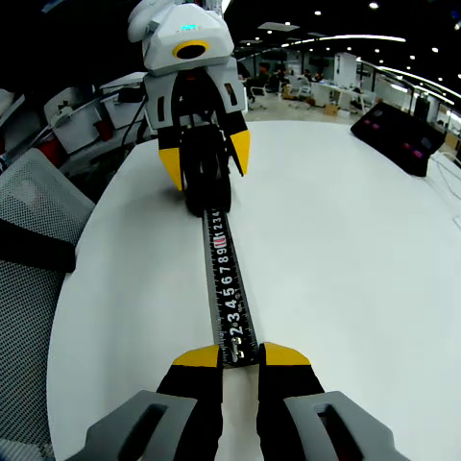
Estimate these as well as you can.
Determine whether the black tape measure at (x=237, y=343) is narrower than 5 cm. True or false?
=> true
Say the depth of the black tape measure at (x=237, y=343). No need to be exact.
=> about 12 cm
